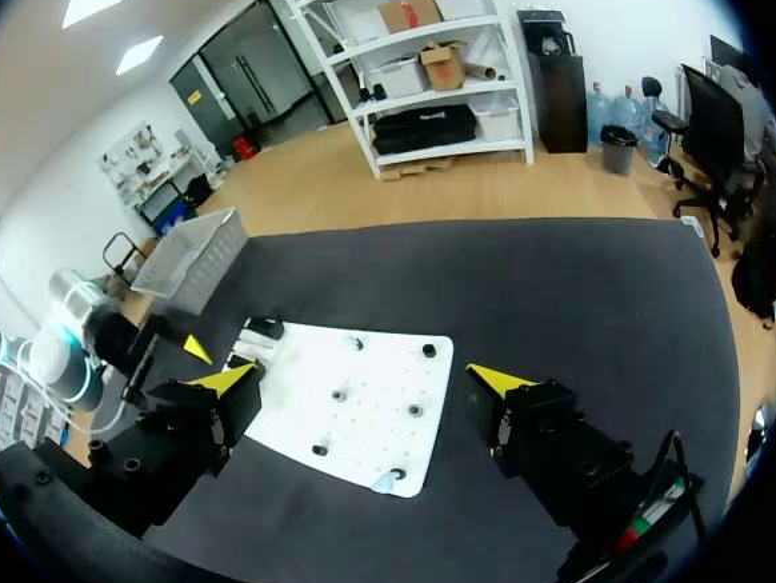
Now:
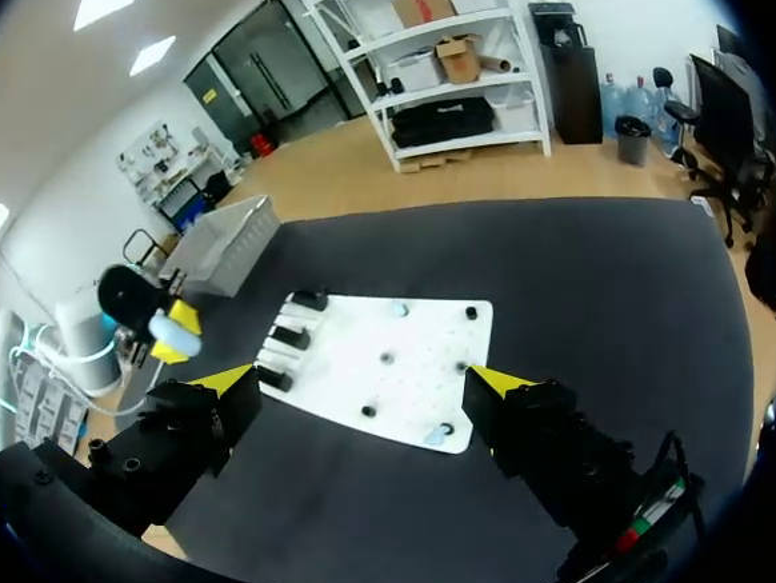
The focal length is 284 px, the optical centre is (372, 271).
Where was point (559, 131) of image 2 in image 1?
[543, 139]
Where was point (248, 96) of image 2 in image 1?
[232, 99]
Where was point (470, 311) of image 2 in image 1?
[427, 348]
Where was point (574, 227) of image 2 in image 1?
[551, 253]
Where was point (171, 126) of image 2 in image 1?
[155, 127]
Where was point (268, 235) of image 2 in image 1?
[234, 251]
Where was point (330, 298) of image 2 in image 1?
[285, 326]
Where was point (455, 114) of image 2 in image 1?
[437, 121]
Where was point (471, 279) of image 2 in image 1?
[433, 311]
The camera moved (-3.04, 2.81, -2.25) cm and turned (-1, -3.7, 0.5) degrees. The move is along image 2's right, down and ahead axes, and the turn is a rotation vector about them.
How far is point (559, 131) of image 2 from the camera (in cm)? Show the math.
Same point in image 1: (543, 139)
Lens distortion: too large to triangulate
Estimated depth: about 155.3 cm
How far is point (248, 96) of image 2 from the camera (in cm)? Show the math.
Same point in image 1: (232, 99)
Lens distortion: too large to triangulate
Estimated depth: about 341.6 cm
